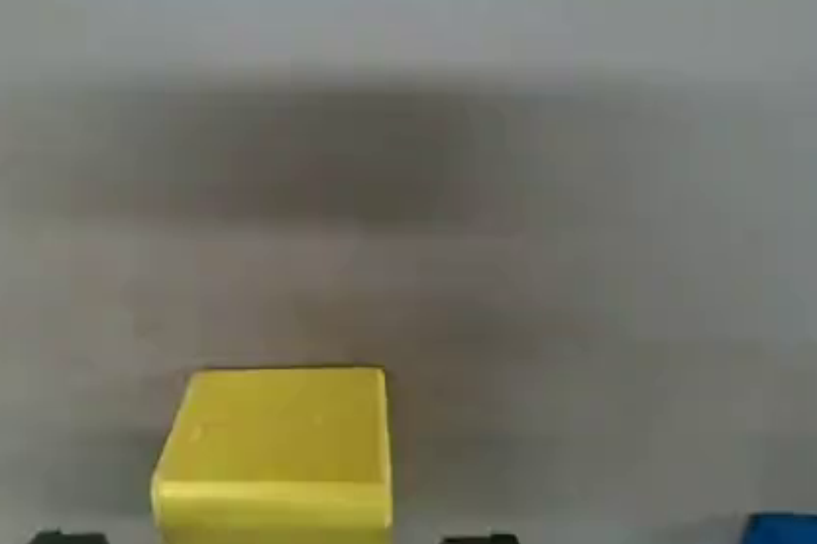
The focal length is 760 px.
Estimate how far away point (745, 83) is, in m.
0.16
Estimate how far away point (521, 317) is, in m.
0.19
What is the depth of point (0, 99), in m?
0.17
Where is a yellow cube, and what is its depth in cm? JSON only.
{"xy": [277, 511], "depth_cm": 15.2}
